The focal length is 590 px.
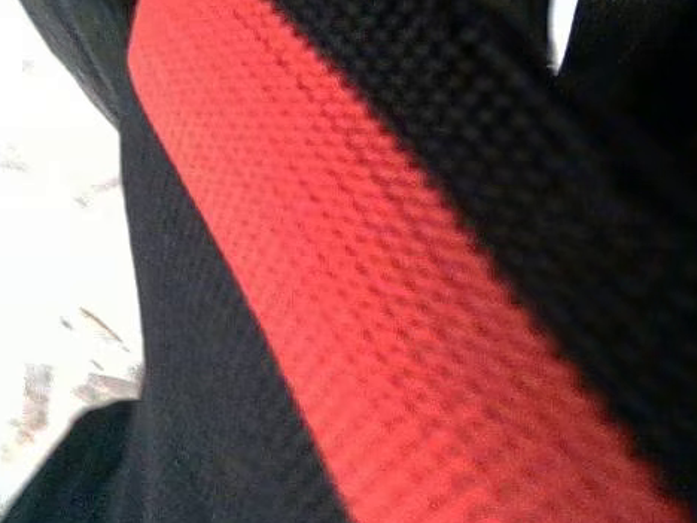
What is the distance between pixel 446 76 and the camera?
6.3 cm

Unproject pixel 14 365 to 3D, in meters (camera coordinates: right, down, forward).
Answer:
(-0.563, 0.175, 1.004)

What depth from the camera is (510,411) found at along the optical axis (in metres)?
0.06

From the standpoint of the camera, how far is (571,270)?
0.182 ft

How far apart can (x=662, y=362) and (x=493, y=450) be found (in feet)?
0.06

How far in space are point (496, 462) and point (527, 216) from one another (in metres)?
0.02

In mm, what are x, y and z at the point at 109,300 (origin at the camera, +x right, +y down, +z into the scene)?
(-366, 59, 910)

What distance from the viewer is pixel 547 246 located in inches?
2.24

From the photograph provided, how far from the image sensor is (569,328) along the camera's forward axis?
0.06 m

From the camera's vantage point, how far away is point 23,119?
2.537ft

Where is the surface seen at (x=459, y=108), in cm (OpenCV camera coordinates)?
(1.2, -1.6, 6.3)

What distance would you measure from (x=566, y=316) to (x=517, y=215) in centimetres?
1.1

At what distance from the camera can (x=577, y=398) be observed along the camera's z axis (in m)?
0.05

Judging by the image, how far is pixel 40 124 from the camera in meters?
0.77

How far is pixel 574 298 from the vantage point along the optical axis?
55 millimetres

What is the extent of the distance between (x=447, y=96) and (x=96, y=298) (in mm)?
940
